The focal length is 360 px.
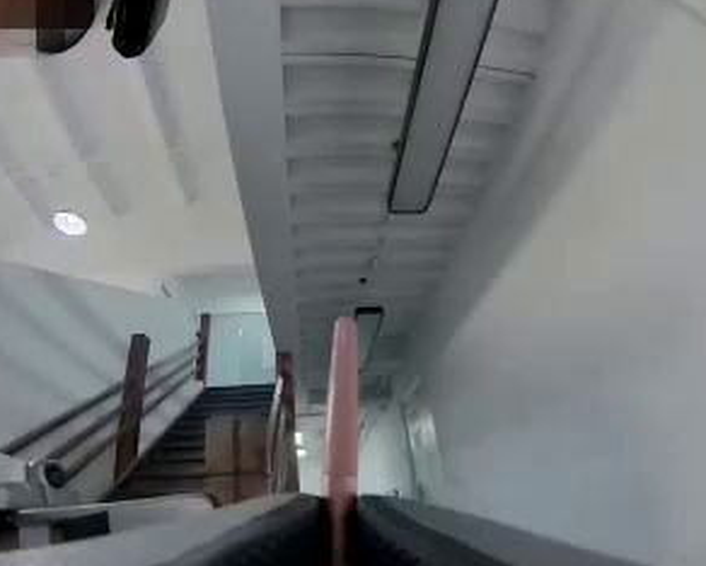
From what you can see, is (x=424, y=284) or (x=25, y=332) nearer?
(x=25, y=332)

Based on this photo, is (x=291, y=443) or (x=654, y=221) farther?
(x=291, y=443)

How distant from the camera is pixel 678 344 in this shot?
950 mm

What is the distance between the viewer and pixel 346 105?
1.763 metres

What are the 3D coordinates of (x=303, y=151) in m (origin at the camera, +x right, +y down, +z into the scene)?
(-0.269, -0.730, 1.953)

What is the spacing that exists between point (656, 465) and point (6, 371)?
325.3 centimetres

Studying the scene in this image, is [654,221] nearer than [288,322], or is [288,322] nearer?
[654,221]

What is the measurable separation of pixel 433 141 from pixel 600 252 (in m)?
0.820

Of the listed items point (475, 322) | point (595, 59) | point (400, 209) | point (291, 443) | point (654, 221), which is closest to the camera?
point (654, 221)

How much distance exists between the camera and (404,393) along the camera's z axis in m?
4.436

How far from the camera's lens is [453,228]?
2631 millimetres

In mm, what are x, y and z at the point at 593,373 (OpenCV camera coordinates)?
(1010, 364, 1345)

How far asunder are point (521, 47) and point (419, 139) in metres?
0.761

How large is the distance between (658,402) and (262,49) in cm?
194.4

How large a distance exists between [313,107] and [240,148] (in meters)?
0.419

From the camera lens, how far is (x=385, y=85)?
169.5 centimetres

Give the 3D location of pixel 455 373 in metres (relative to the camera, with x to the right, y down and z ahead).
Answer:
(0.836, 0.726, 2.836)

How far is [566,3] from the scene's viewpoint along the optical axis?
129.0cm

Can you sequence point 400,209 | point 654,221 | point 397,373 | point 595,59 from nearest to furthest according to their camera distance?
1. point 654,221
2. point 595,59
3. point 400,209
4. point 397,373

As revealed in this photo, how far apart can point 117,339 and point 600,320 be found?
387.9 centimetres

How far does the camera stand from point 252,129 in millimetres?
1590

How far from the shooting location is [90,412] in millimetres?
2486

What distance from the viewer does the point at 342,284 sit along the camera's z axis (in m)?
3.069
